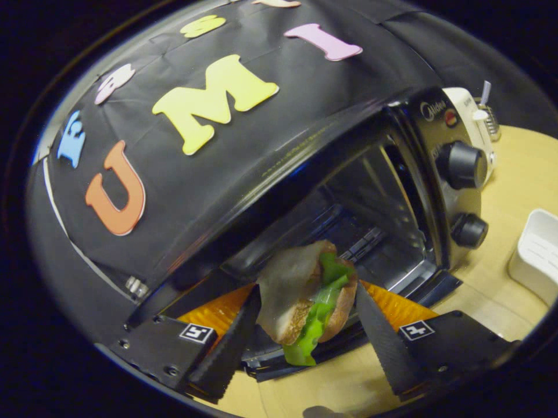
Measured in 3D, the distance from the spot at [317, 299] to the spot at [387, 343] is 0.059 metres.
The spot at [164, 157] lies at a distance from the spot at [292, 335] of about 0.594 metres.
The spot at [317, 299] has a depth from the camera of 0.109 metres.
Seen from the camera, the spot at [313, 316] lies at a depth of 0.103 metres.
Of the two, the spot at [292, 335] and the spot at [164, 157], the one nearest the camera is the spot at [292, 335].
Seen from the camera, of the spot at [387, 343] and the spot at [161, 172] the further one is the spot at [161, 172].
